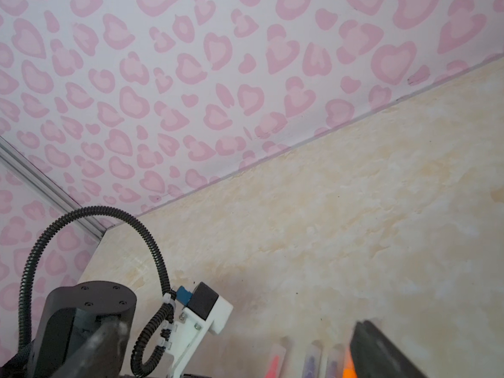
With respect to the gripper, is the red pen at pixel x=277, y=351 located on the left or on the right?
right
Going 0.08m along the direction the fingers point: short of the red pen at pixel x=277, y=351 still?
yes
